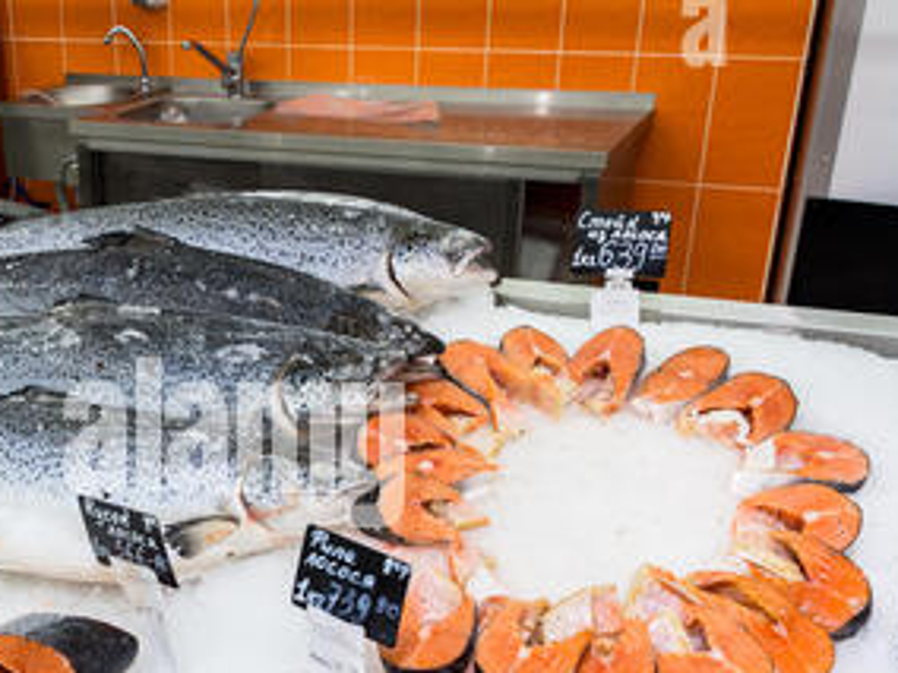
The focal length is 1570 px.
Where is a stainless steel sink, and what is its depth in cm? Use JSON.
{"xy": [197, 112], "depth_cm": 407.4}
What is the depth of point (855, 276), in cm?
408.3
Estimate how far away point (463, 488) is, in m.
1.664
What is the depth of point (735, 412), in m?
1.735
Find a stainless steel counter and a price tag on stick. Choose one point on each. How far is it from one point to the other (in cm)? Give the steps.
Stainless steel counter: pixel (409, 150), depth ≈ 325.8 cm
Price tag on stick: pixel (352, 586), depth ≈ 134.9 cm
Difference across the image ≈ 81.9 cm
Depth difference = 325.8 − 134.9 = 190.9 cm
Total distance = √(difference across the image² + depth difference²) = √(81.9² + 190.9²) = 207.7 cm
